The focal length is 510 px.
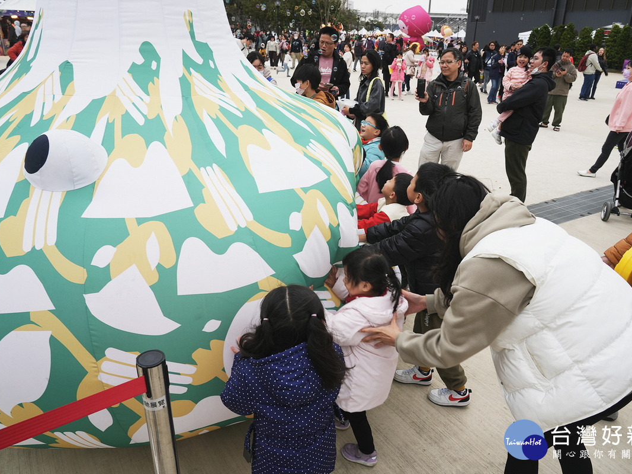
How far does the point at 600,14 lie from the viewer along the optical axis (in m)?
29.0

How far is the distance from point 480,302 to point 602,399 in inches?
24.4

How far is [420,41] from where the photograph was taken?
37.2m

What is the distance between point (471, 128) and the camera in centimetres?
555

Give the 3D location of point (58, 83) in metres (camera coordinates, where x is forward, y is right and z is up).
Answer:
(2.55, -1.27, 0.75)

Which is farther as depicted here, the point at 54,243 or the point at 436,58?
the point at 436,58

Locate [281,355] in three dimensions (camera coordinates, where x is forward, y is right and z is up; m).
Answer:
(2.03, -0.14, -0.47)

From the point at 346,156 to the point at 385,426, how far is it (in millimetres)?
1692

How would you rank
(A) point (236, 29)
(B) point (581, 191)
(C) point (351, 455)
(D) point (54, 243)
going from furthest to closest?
(A) point (236, 29), (B) point (581, 191), (C) point (351, 455), (D) point (54, 243)

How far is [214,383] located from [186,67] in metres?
1.61

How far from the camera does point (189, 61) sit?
2.71 meters

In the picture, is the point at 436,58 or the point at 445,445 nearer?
the point at 445,445

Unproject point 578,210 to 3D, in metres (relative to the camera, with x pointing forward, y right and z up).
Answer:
(6.61, 3.44, 0.34)

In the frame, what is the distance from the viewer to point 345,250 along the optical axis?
2.71 m

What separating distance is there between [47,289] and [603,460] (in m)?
2.94

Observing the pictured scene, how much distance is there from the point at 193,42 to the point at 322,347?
5.80 ft

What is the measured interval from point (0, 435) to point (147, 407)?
18.2 inches

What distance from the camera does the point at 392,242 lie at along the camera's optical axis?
2.85 meters

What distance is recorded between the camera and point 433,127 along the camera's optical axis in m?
5.68

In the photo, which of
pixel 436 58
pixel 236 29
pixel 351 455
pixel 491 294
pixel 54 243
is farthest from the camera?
pixel 236 29

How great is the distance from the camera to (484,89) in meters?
16.2

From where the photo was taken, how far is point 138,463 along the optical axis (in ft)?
9.03
